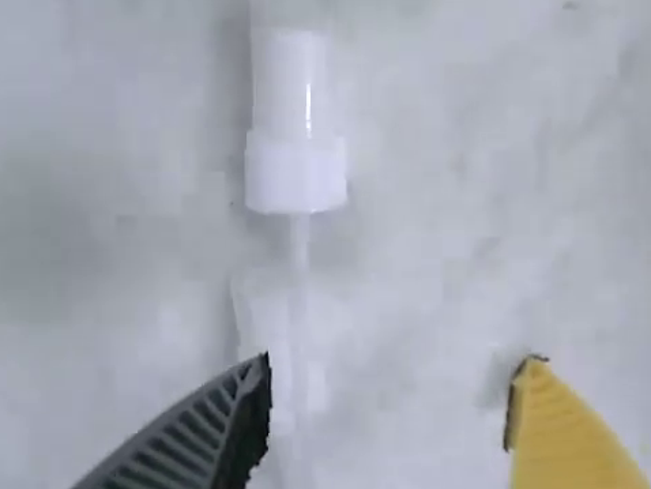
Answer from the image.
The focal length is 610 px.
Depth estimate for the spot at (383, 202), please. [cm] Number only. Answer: 15.9
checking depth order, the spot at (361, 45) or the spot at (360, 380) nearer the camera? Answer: spot at (361, 45)
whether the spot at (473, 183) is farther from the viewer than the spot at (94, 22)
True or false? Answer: True
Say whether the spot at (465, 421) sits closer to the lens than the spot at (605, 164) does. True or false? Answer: False
